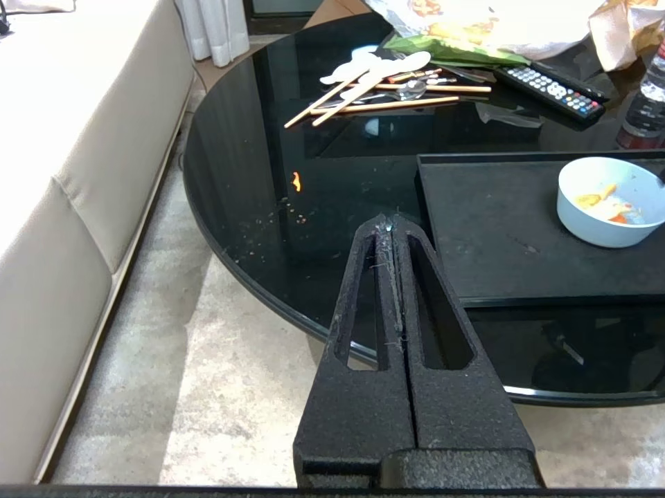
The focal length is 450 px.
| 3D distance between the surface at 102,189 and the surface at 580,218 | 29.7 in |
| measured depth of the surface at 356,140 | 26.4 in |
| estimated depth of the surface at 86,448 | 31.3 in |
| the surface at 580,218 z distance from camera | 19.0 in |
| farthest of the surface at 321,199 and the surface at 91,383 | the surface at 91,383 |
